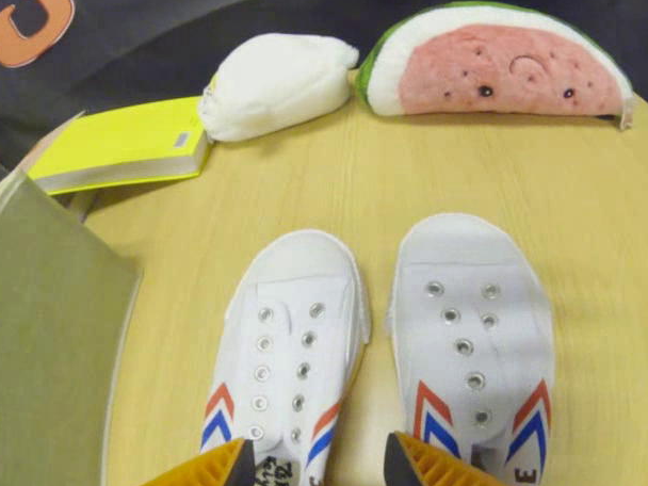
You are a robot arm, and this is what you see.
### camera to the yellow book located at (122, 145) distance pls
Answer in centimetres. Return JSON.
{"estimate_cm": 37.3}

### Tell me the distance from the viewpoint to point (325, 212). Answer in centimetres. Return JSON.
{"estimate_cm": 28.2}

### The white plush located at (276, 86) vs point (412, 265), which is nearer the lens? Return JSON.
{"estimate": "point (412, 265)"}

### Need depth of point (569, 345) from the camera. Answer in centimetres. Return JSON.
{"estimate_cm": 15.5}

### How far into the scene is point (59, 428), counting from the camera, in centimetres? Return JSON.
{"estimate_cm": 16.0}

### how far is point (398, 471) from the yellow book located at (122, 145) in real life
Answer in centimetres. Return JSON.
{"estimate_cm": 47.1}

